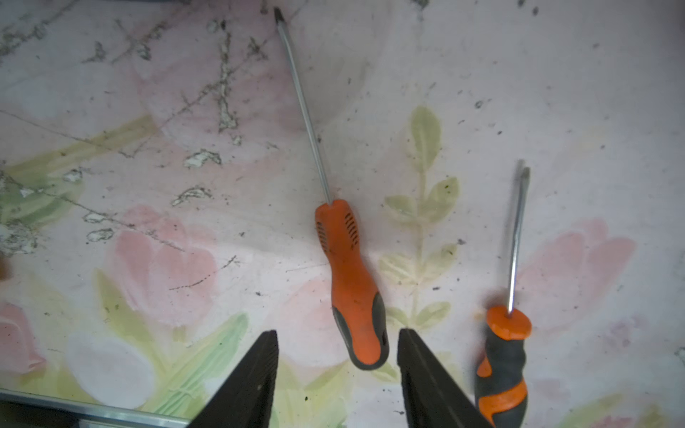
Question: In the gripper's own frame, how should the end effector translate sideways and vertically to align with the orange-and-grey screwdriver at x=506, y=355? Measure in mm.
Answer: 89 millimetres right and 34 millimetres down

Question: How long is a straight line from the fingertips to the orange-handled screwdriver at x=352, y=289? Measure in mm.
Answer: 23 millimetres

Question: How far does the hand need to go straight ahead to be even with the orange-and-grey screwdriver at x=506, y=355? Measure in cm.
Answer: 1.8 centimetres

